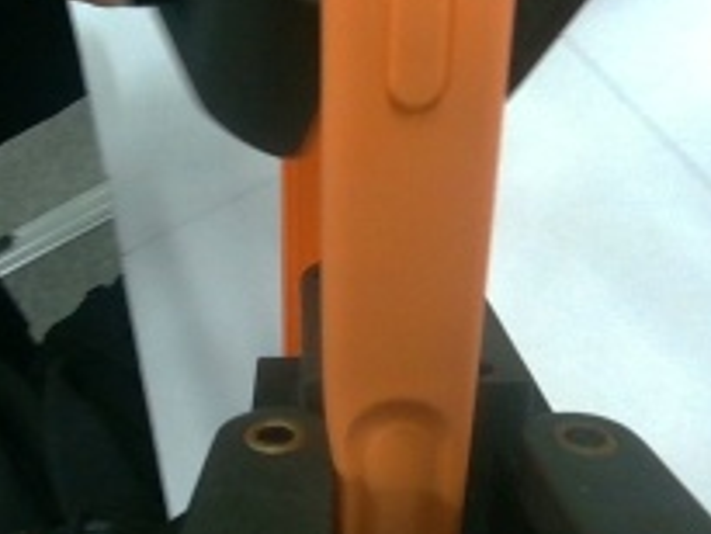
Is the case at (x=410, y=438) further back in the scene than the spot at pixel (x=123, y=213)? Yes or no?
no
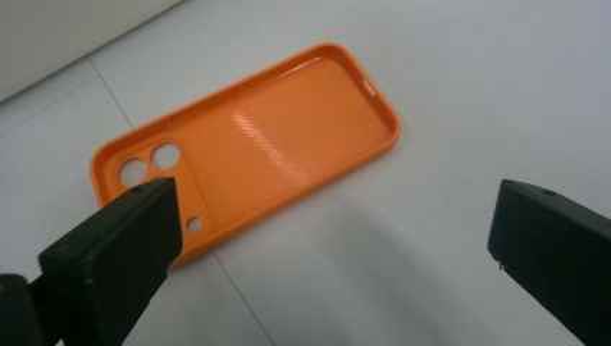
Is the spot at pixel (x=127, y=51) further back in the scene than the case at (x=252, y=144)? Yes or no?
yes
